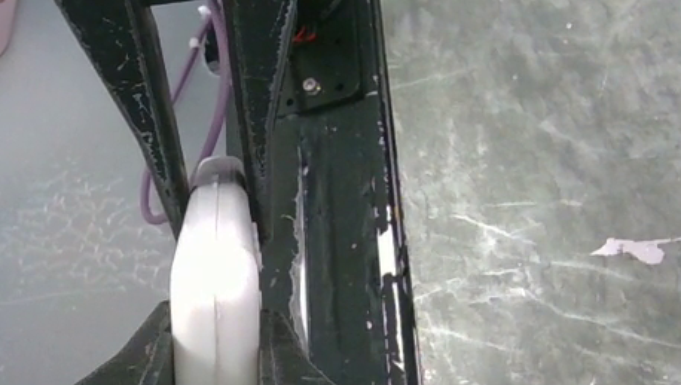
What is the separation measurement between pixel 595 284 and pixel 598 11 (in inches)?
6.87

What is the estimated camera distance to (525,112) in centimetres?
42.3

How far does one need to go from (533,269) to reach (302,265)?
0.476 ft

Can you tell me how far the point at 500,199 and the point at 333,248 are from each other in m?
0.109

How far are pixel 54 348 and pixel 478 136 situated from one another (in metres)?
0.366

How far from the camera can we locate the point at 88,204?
21.44 inches

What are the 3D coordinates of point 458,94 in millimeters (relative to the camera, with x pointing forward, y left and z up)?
(447, -76, 64)

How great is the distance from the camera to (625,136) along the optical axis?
0.394 metres

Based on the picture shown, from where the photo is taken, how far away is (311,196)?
457 millimetres

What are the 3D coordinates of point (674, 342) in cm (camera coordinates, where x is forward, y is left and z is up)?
(34.3, -16.5, -7.6)

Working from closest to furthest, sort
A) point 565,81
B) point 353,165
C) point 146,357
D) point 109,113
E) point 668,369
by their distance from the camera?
point 146,357, point 668,369, point 565,81, point 353,165, point 109,113

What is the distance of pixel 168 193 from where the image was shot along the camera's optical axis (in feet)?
0.574

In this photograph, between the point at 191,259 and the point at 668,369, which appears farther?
the point at 668,369

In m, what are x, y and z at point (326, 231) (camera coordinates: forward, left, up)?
(0.443, 0.011, -0.027)

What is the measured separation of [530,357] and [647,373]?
0.056m

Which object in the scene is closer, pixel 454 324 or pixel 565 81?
pixel 454 324

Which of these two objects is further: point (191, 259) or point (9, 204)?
point (9, 204)

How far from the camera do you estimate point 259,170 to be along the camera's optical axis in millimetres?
179

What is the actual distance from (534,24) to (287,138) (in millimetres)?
180

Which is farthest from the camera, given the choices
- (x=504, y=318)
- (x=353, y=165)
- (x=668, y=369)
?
(x=353, y=165)

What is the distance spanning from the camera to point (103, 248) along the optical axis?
1.698 feet

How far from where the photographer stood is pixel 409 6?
49.1 cm

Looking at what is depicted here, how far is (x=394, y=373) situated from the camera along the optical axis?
38.8 cm
